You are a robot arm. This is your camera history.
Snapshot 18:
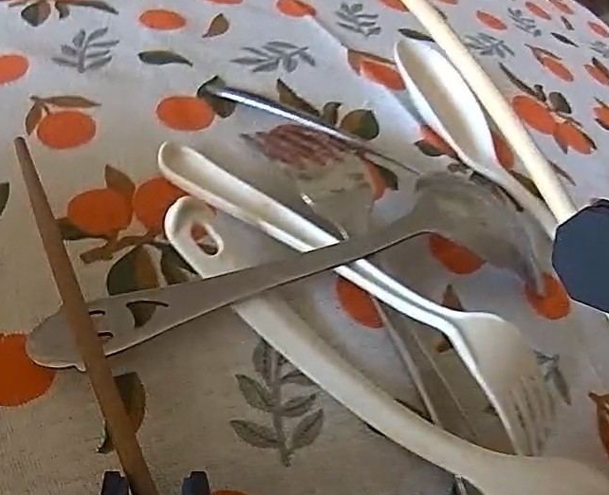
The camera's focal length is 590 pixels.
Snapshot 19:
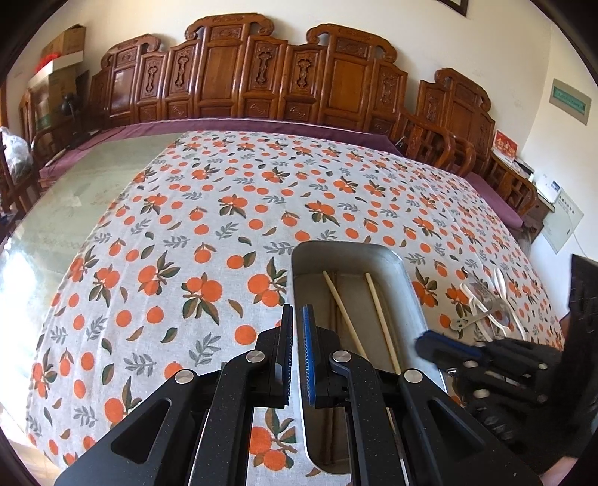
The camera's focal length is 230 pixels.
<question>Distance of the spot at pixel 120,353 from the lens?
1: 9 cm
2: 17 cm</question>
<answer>2</answer>
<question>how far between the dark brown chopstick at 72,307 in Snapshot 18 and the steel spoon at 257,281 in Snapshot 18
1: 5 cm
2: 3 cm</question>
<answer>1</answer>
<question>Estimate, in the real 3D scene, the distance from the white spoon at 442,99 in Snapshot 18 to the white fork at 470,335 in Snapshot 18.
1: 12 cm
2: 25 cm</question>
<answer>1</answer>
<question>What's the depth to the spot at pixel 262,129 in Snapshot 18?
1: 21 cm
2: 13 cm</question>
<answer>1</answer>
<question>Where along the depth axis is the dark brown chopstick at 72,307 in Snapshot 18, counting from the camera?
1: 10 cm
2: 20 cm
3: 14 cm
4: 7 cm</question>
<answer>3</answer>
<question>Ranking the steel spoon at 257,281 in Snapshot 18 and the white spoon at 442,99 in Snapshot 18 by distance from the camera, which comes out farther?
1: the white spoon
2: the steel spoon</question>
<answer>1</answer>
